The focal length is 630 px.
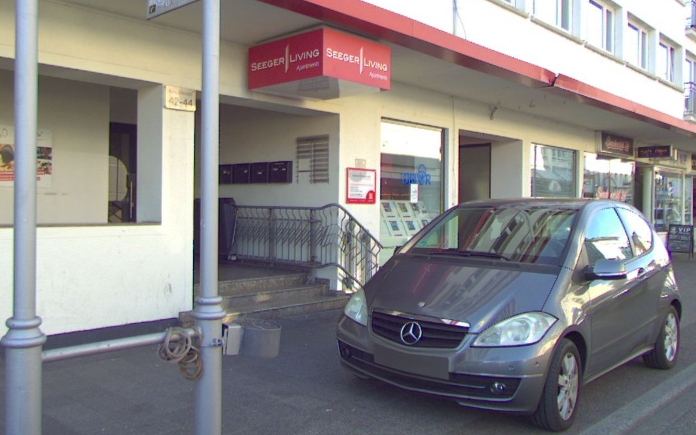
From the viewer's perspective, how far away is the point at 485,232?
6876 mm

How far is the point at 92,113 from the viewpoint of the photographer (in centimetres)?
793

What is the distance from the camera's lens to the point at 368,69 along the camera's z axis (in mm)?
7299

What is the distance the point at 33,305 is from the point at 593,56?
14.8 metres

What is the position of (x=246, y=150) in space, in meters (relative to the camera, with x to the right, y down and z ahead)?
(-1.70, -1.07, 10.38)

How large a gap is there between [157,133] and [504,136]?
9.00m

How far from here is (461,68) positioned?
377 inches

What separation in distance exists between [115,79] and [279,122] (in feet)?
11.9

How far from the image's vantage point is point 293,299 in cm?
846

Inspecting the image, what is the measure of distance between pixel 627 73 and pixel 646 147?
2.14 m

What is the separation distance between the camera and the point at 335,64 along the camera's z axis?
6.84 meters

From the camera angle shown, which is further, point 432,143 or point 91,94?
point 432,143

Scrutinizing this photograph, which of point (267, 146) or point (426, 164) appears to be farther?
point (426, 164)

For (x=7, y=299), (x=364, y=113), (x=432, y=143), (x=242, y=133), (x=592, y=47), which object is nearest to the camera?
(x=7, y=299)

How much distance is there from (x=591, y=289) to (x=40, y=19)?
163 inches

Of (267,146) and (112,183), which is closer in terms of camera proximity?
(112,183)

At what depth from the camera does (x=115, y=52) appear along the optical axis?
6.24 meters

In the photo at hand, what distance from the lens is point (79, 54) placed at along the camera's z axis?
5886 mm

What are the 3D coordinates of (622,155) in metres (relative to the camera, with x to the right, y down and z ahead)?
(7.20, -1.59, 18.21)

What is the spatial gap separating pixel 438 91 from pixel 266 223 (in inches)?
146

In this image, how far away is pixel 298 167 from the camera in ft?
31.6

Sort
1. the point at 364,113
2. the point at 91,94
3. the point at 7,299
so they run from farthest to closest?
the point at 364,113 > the point at 91,94 > the point at 7,299

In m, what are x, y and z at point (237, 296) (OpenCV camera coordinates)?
(-1.40, 0.96, 7.88)
